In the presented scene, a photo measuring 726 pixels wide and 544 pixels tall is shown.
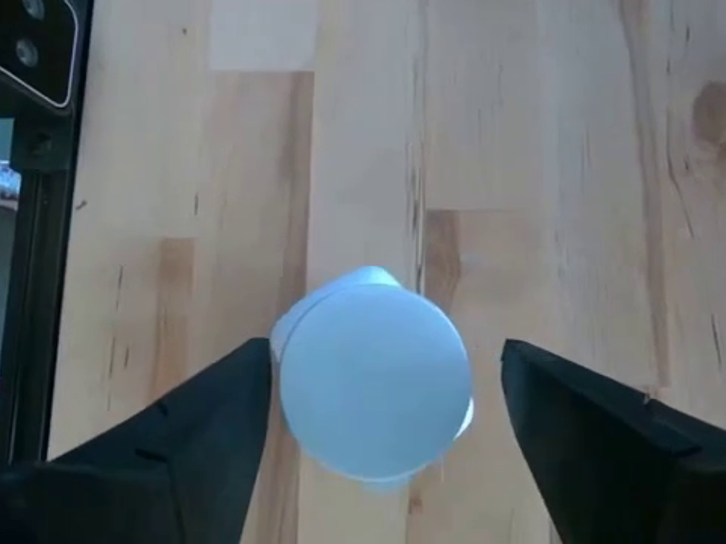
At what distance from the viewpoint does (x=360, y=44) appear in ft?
0.647

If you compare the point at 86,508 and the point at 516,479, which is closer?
the point at 86,508

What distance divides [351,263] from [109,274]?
9.4 centimetres

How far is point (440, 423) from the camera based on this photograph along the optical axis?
95mm

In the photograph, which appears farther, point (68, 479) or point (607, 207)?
point (607, 207)

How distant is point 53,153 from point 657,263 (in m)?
0.236

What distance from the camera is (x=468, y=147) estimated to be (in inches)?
7.50

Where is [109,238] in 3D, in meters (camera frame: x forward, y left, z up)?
(0.187, 0.099, 0.013)

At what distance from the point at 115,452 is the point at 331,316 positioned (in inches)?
1.87

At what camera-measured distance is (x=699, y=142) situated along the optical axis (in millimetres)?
190

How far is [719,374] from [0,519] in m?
0.212

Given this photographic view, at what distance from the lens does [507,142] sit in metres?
0.191

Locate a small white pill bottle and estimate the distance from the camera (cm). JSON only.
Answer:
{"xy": [371, 375], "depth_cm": 9.6}

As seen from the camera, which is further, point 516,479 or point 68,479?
point 516,479

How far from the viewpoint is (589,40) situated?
0.645 ft

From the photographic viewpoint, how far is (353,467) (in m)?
0.095

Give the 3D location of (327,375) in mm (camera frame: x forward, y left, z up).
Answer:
(96, 7, -20)

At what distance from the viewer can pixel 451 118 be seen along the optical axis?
19.2cm
